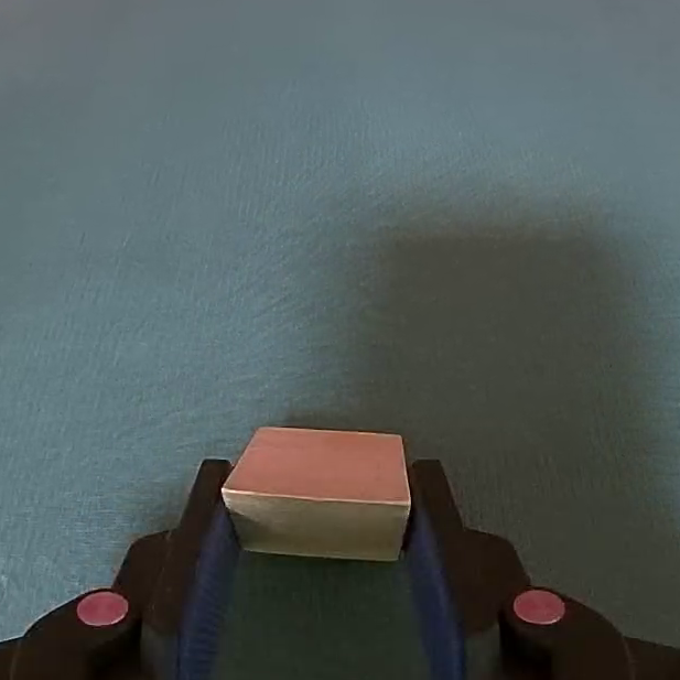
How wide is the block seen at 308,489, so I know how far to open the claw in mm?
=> 31
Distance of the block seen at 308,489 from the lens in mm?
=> 110
